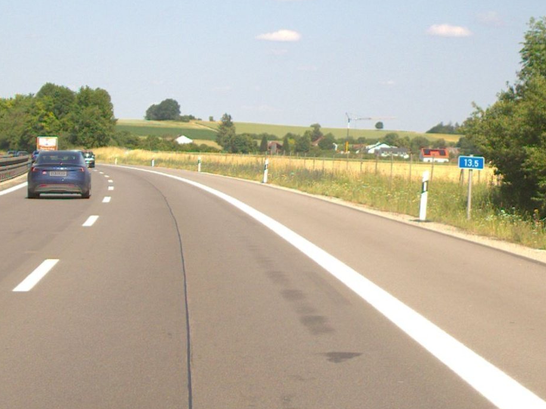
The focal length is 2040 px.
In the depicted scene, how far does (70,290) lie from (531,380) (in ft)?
28.4

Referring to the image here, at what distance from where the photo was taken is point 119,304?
1946 cm

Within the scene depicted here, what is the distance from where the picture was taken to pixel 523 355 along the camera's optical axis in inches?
591

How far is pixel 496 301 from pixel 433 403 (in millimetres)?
8114

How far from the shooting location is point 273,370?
13.9 m

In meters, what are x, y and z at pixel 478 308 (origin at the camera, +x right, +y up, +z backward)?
(1.95, -0.98, -19.45)

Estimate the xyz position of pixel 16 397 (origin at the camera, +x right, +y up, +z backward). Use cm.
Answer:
(-153, -115, -1221)

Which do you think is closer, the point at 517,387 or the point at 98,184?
the point at 517,387

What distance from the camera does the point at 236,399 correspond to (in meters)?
12.2

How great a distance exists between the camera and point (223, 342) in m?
15.8

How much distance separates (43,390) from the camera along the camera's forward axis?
499 inches

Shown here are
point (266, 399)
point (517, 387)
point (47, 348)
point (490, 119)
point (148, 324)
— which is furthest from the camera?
point (490, 119)

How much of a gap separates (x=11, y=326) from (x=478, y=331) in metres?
3.89

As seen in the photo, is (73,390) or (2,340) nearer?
(73,390)

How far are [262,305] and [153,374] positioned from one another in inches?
230

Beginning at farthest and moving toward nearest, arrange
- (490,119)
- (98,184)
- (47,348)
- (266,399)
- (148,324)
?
(98,184) → (490,119) → (148,324) → (47,348) → (266,399)

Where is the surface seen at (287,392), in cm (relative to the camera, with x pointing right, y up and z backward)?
(9, -115, -1264)

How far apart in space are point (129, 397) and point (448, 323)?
5.88 metres

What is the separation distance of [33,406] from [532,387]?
3.29 meters

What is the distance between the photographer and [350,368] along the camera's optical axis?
1410cm

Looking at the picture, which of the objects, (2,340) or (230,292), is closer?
(2,340)

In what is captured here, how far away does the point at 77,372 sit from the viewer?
1367 cm

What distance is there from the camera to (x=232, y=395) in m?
12.5
